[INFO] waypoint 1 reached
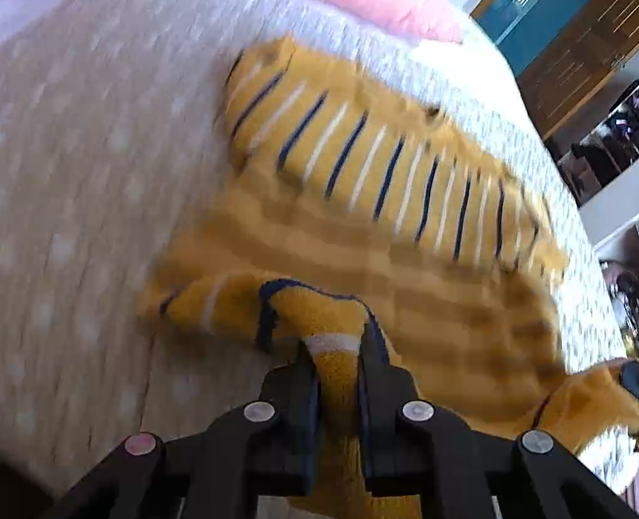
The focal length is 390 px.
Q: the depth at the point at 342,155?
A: 11in
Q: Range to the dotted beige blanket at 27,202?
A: 7in
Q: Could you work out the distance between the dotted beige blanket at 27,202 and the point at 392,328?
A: 10in
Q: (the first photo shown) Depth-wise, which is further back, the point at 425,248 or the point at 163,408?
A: the point at 425,248
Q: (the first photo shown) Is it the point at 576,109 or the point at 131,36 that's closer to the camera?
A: the point at 131,36
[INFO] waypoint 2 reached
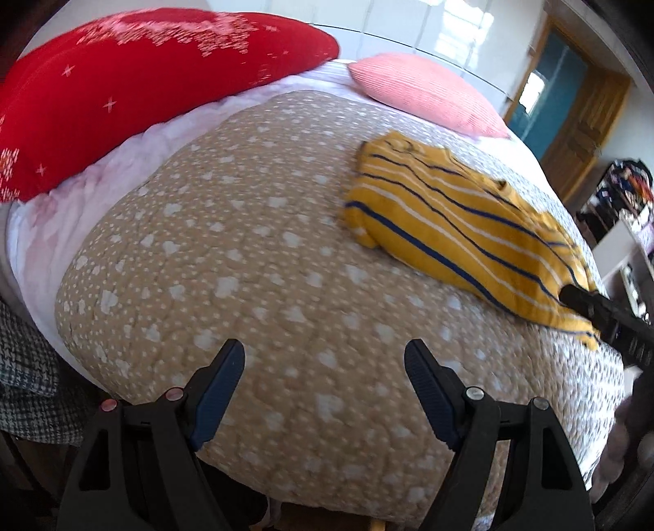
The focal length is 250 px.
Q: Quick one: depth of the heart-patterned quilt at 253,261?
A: 7in
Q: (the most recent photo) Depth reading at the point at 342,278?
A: 7in
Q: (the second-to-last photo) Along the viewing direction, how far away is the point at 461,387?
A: 10in
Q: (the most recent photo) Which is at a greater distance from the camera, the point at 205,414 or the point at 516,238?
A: the point at 516,238
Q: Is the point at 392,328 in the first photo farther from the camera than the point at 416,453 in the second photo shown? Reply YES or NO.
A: YES
